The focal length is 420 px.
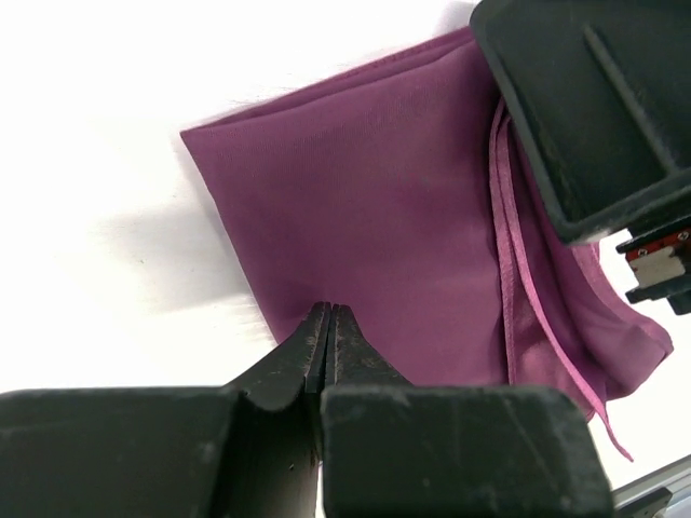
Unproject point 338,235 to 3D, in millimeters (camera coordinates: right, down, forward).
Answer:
(-4, -11, 157)

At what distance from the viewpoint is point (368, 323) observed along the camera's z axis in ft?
0.573

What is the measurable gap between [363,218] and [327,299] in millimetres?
34

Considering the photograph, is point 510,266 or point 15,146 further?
point 510,266

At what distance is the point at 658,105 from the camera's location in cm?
8.8

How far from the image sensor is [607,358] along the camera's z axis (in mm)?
241

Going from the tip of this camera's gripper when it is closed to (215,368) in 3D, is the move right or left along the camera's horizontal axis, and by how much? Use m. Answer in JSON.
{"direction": "left", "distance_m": 0.046}

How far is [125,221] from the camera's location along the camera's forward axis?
0.422ft

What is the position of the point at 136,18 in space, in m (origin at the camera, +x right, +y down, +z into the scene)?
(-0.055, -0.064, 0.108)

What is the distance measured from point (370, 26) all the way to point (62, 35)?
0.086 meters

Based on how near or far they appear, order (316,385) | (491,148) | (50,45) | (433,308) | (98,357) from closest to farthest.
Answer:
(316,385) → (50,45) → (98,357) → (491,148) → (433,308)

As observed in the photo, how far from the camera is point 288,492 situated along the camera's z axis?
0.063 m

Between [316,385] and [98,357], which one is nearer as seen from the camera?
[316,385]

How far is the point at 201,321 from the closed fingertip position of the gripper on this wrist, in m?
0.048

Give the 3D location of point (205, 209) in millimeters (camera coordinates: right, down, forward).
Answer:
(-47, -18, 138)

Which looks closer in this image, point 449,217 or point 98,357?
point 98,357

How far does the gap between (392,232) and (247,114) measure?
0.226ft

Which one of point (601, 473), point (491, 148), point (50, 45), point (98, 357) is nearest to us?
point (601, 473)

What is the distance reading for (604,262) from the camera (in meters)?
0.247

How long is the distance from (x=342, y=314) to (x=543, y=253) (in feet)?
0.412

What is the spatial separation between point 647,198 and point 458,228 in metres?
0.098

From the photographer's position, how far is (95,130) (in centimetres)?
11.5

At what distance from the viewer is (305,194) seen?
0.145 metres

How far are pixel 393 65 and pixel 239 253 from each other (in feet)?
0.268

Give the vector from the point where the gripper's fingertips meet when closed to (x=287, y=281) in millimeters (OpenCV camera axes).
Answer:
(-17, -10, 6)

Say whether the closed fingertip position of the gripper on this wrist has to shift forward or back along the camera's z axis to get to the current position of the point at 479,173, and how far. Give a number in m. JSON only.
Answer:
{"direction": "forward", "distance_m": 0.022}

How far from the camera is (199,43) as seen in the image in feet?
0.383
